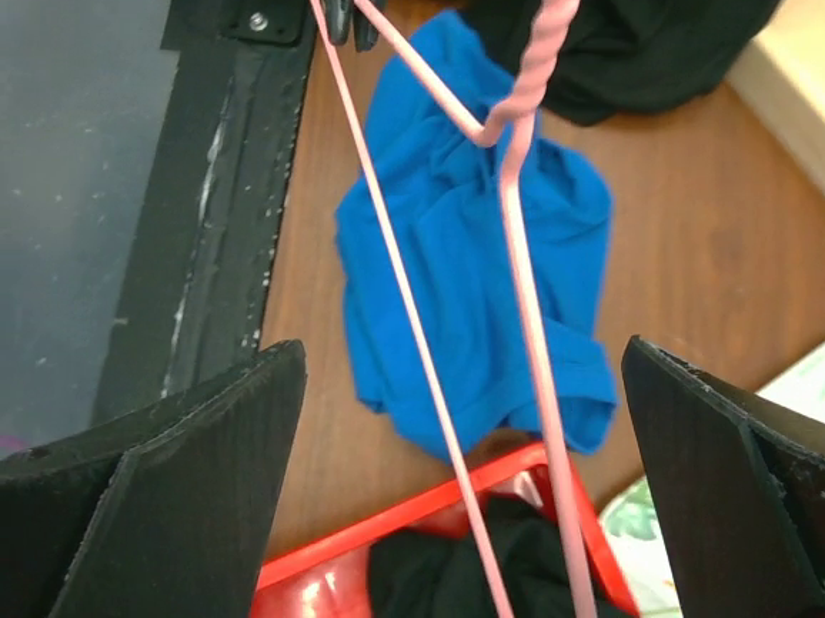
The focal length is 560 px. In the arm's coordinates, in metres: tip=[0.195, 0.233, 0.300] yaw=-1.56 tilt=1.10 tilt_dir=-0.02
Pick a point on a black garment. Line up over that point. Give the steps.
Black garment: at (674, 3)
Going straight down, the gripper lands at: (450, 388)
Offset right in the picture ≈ 0.184 m
Offset up in the picture ≈ 0.313 m
Picture right, in the arm's axes = (cos(yaw), sin(yaw)) = (cos(-1.56), sin(-1.56)) = (0.011, -1.000)
Picture up, in the arm's axes = (-sin(yaw), cos(yaw)) = (1.000, 0.011)
Move = offset right * picture right + offset up * picture up = 0.184 * (0.011, -1.000) + 0.313 * (1.000, 0.011) = (0.315, -0.181) m
Target = tip + move = (0.195, 0.233) + (0.315, -0.181) = (0.510, 0.052) m
Distance to move = sqrt(0.315^2 + (-0.181)^2) = 0.363 m
Lined up before moving (within 0.02 m)? 0.363 >= 0.02, so no
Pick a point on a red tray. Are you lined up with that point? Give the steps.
Red tray: at (316, 581)
Going straight down, the gripper lands at: (450, 388)
Offset right in the picture ≈ -0.094 m
Offset up in the picture ≈ -0.135 m
Picture right, in the arm's axes = (cos(yaw), sin(yaw)) = (cos(-1.56), sin(-1.56)) = (0.011, -1.000)
Picture up, in the arm's axes = (-sin(yaw), cos(yaw)) = (1.000, 0.011)
Move = offset right * picture right + offset up * picture up = -0.094 * (0.011, -1.000) + (-0.135) * (1.000, 0.011) = (-0.136, 0.093) m
Target = tip + move = (0.195, 0.233) + (-0.136, 0.093) = (0.059, 0.326) m
Distance to move = sqrt((-0.136)^2 + 0.093^2) = 0.165 m
Lined up (within 0.02 m)? 0.165 >= 0.02, so no
